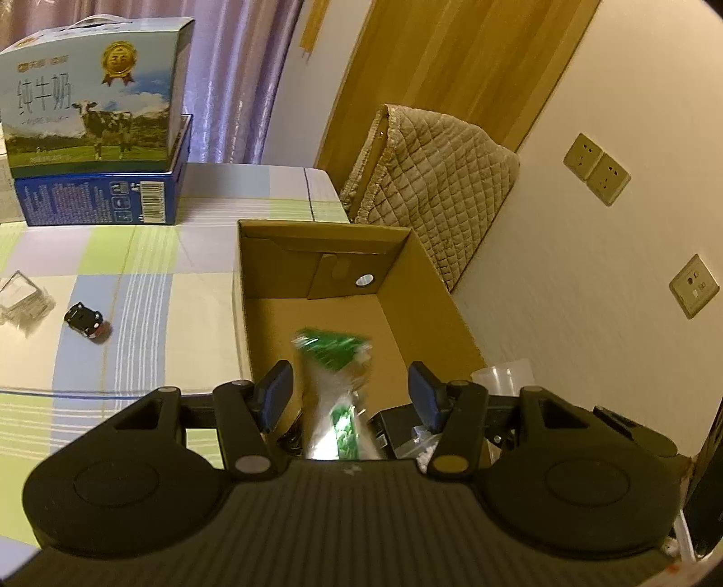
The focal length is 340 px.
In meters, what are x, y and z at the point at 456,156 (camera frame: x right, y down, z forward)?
(0.228, -0.282, 0.676)

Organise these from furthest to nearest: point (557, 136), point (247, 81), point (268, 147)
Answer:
point (268, 147) → point (247, 81) → point (557, 136)

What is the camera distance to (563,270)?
0.661m

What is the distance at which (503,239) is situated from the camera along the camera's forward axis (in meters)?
0.829

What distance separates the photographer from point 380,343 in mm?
440

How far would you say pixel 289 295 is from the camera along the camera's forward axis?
43.2 cm

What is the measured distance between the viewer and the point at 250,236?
337 millimetres

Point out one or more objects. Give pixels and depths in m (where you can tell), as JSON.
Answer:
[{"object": "open cardboard box", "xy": [325, 253], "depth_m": 0.389}, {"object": "blurred green-and-white plastic packet", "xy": [335, 361]}, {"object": "milk carton", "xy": [90, 99], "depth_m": 0.266}, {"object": "small black toy car", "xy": [88, 321], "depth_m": 0.294}, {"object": "clear plastic case", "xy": [22, 293]}, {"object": "blue box", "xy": [99, 199], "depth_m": 0.372}]

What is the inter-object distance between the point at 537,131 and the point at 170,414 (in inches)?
35.82

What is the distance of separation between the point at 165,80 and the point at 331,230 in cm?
27.2

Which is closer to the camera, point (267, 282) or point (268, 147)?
point (267, 282)

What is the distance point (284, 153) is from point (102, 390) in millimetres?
886

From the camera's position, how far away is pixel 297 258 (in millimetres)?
382

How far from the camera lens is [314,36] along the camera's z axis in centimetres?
72.8

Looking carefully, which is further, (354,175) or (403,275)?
(354,175)

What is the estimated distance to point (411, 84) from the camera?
0.570m

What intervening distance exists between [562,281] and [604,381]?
0.249 m

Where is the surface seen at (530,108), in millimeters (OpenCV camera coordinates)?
(436, -434, 658)
